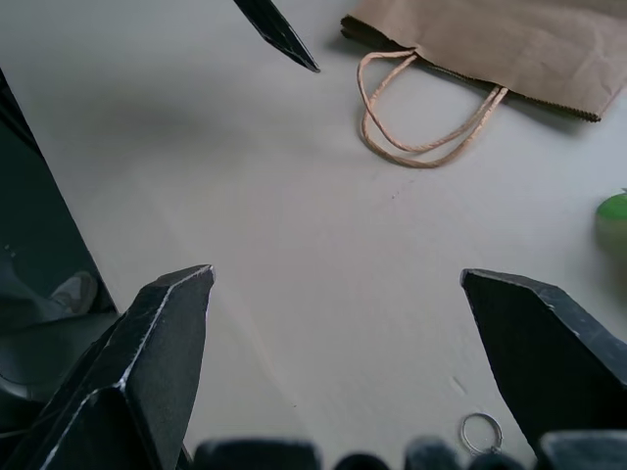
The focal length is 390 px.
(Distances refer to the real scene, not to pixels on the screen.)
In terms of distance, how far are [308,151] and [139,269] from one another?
0.13 meters

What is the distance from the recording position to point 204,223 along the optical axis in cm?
23.3

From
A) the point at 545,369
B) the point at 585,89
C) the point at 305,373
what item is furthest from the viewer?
the point at 585,89

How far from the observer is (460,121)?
0.26 metres

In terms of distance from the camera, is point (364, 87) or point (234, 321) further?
point (364, 87)

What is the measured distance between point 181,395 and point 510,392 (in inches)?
2.68

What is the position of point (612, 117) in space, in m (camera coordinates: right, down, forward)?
(0.200, -0.077, 0.251)

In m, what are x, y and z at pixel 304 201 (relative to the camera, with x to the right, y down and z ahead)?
(-0.003, -0.021, 0.235)

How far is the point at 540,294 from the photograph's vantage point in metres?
0.07

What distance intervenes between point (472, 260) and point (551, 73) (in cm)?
15.8

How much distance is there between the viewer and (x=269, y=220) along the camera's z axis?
0.753ft

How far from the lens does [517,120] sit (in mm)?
255

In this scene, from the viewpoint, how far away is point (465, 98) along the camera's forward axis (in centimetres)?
27.0

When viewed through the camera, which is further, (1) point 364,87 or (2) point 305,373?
(1) point 364,87

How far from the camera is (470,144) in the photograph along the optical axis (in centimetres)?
24.8

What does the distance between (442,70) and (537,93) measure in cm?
6.7

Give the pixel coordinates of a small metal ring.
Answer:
(480, 429)

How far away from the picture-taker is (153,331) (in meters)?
0.07
